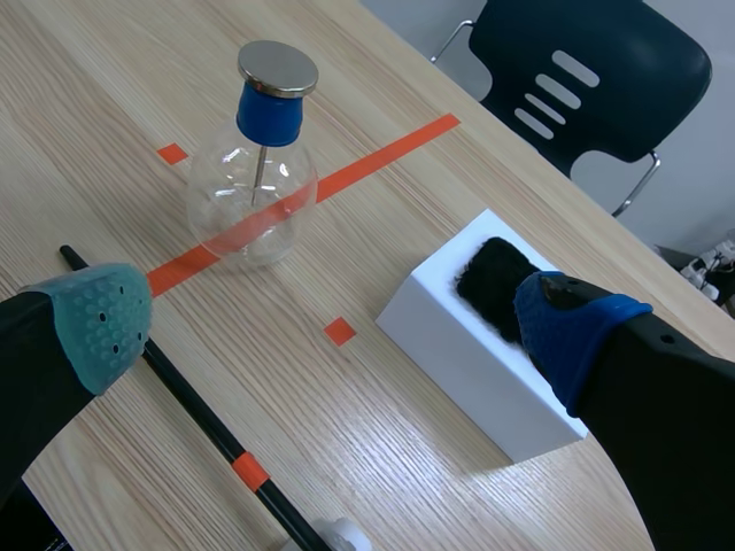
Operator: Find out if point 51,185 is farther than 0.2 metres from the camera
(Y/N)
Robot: Y
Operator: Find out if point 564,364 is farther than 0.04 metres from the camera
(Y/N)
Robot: Y
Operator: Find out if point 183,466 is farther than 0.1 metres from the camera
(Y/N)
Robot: Y
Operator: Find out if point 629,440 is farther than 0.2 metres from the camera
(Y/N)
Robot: N
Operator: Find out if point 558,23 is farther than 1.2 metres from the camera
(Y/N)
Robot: N
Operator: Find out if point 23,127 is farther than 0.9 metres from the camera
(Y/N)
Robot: N
